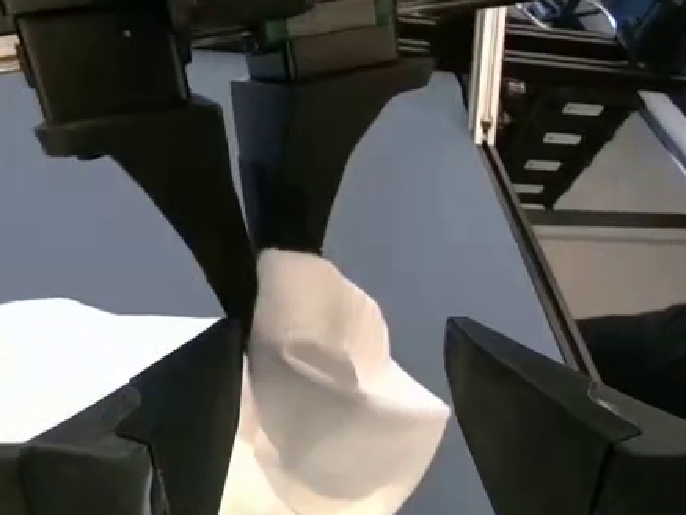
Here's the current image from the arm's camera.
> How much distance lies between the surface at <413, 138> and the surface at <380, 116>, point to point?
Roughly 3.7 cm.
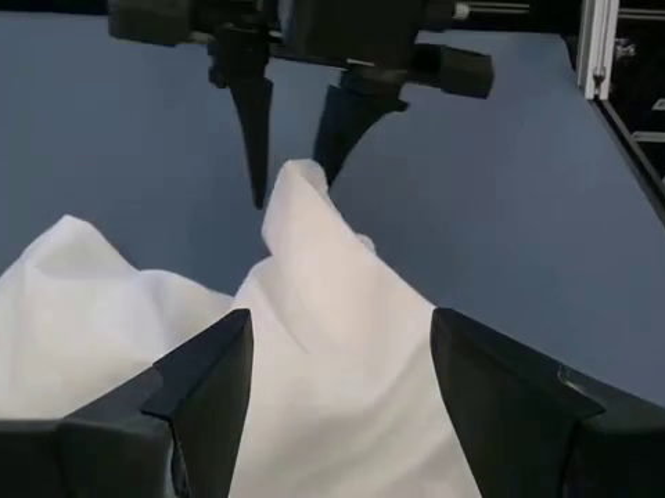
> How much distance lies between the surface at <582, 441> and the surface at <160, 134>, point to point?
Roughly 34.1 cm.
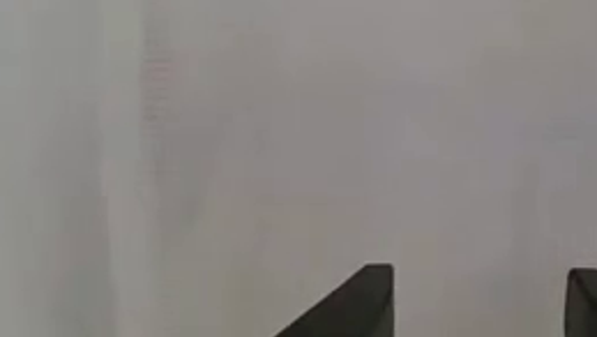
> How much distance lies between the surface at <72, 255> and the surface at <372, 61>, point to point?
Roughly 7.1 cm.
